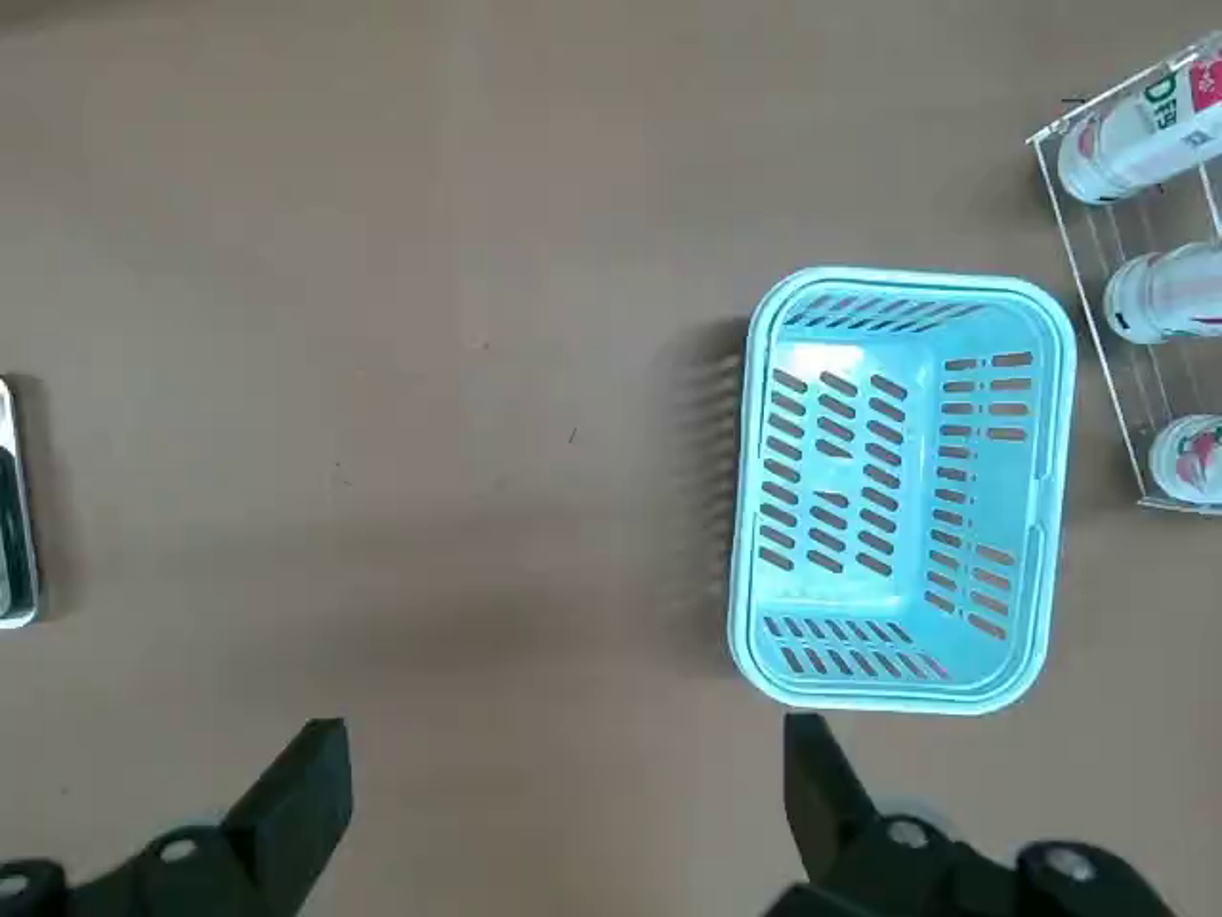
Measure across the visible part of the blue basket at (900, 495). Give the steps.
Physical size ≈ 27.2 cm
Opposite edges: (886, 709), (907, 272)
Size in the image = √((907 - 886)² + (709 - 272)²) = 438 px
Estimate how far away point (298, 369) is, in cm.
59.5
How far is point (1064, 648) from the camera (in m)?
0.62
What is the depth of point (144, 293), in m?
0.59
